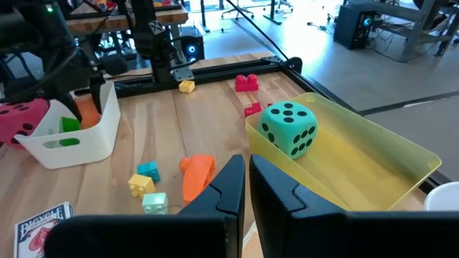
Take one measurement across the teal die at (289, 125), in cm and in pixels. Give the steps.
Physical size ≈ 10.4 cm
Edge pixels: (267, 107), (311, 143)
Size in pixels = sqrt((311 - 267)^2 + (143 - 107)^2) = 57 px
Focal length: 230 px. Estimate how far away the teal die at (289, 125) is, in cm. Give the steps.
Depth = focal length * physical size / size in pixels = 230 * 10.4 / 57 = 42.0 cm
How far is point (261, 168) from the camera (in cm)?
9.0
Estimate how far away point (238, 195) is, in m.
0.068
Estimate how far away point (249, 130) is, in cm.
41.6
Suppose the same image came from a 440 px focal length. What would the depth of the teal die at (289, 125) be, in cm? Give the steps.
Depth = focal length * physical size / size in pixels = 440 * 10.4 / 57 = 80.3 cm
